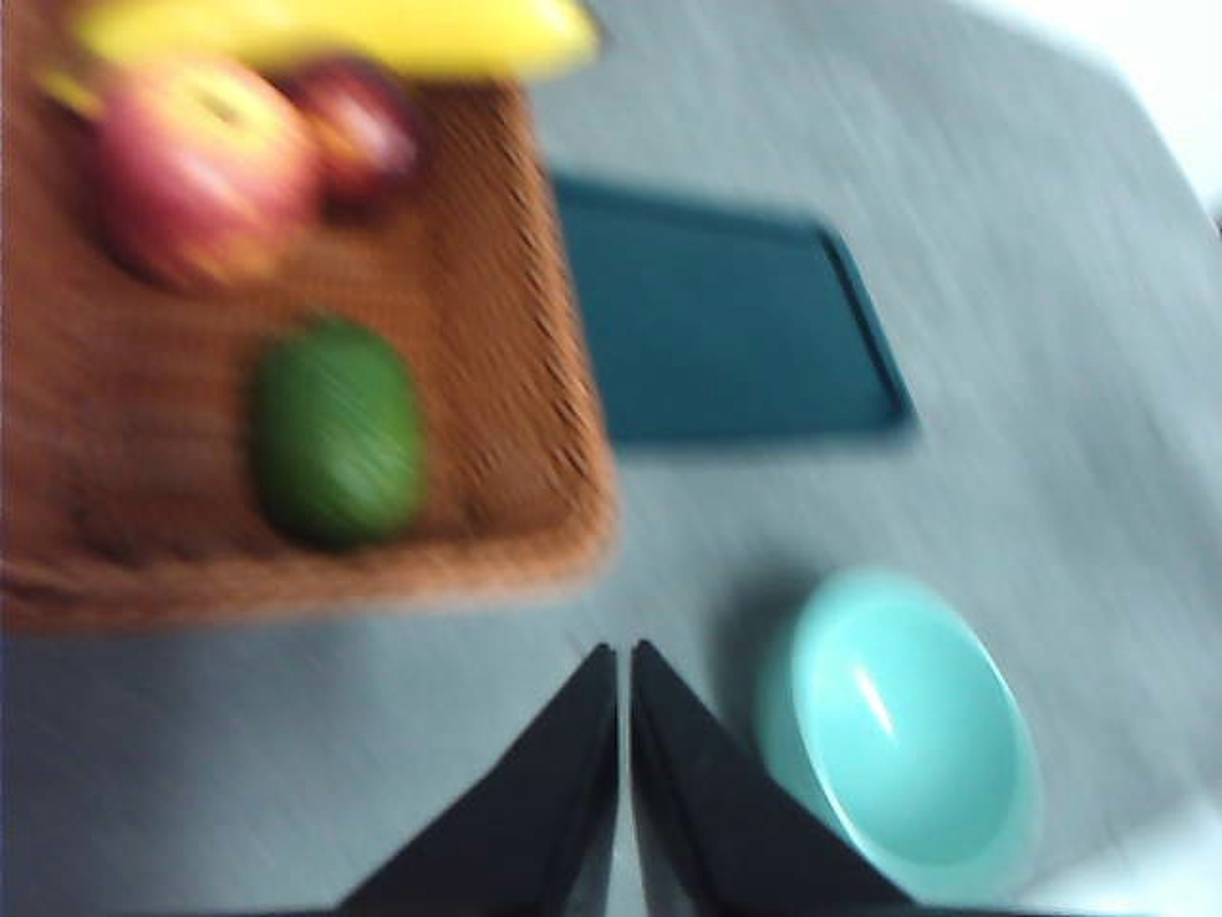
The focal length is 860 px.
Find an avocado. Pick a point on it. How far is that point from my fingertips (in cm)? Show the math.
Where the fingertips would meet: at (632, 668), depth ≈ 12.3 cm
Avocado: at (338, 434), depth ≈ 26.2 cm
Forward = object depth − fingertip depth = 26.2 − 12.3 = 13.9 cm
Right of the fingertips ≈ -8.7 cm
Down from the fingertips ≈ -3.7 cm
Distance = √(forward² + right² + down²) = √(13.9² + (-8.7)² + (-3.7)²) = 16.8 cm
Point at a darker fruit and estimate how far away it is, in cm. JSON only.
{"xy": [363, 121], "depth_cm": 31.8}
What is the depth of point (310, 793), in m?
0.27
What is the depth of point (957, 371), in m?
0.57
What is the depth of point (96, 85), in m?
0.29
